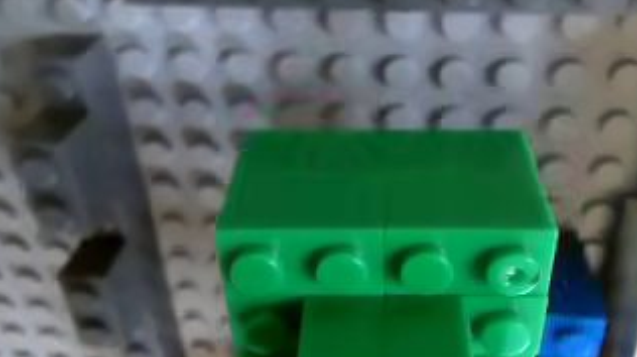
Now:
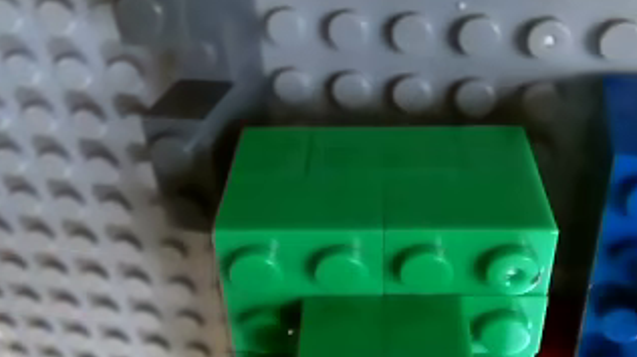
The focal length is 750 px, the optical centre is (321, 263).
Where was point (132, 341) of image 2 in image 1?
out of view
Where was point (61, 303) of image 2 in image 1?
out of view
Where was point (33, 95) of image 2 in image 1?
out of view
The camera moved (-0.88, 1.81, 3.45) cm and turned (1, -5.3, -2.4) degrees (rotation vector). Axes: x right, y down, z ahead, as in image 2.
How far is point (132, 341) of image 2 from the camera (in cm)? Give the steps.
Same point in image 1: out of view, so can't triangulate
Depth: about 13.7 cm
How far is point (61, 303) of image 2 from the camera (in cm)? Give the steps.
Same point in image 1: out of view, so can't triangulate
Depth: about 13.5 cm
